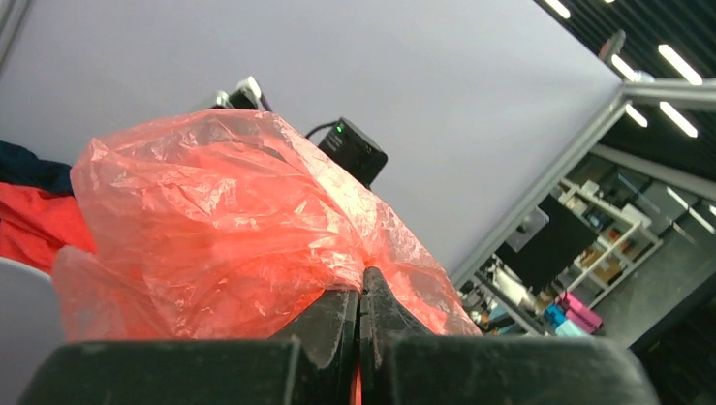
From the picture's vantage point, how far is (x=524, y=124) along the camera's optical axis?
839 millimetres

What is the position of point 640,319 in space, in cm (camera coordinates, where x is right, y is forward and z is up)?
(299.0, 430.0, -123.4)

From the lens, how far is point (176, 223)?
0.475 feet

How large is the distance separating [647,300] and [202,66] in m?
5.042

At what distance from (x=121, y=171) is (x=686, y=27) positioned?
329.4 cm

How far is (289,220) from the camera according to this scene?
147mm

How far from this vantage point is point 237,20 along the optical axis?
80.6 centimetres

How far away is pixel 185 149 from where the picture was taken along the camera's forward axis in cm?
16.3

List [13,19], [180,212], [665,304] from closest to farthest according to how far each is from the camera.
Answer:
[180,212] < [13,19] < [665,304]

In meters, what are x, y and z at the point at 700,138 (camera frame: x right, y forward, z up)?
(3.069, 3.685, 0.577)

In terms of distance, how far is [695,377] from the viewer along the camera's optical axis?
148.88 inches

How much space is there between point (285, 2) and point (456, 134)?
0.415 m

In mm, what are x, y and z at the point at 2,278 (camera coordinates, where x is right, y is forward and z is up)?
(-368, 432, -79)

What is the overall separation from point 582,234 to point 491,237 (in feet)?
0.783

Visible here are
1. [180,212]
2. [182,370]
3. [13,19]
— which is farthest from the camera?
[13,19]

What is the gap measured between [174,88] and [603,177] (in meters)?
5.538

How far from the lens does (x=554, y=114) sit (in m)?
0.832

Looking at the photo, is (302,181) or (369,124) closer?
(302,181)

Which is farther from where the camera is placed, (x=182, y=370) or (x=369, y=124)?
(x=369, y=124)

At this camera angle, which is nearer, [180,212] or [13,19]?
[180,212]

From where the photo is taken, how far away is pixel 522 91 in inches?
32.35

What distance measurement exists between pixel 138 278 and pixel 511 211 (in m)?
0.835

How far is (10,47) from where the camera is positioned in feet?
2.730
